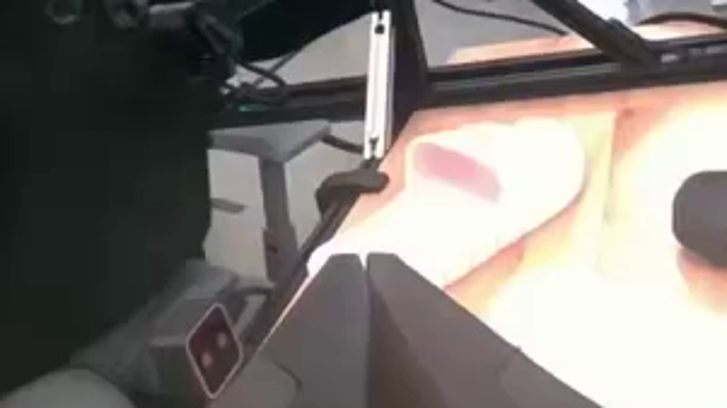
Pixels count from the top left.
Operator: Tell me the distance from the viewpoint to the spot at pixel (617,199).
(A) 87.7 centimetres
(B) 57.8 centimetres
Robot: B
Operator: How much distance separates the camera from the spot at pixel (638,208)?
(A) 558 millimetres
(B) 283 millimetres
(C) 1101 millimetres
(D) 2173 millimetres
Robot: A
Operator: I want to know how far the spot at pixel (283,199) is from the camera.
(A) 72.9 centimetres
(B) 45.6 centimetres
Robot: A
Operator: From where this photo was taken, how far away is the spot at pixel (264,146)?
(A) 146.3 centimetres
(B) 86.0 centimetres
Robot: B
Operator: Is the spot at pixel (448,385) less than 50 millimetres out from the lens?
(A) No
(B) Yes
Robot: A
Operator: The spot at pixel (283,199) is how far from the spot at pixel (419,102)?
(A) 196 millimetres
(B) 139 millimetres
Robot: A
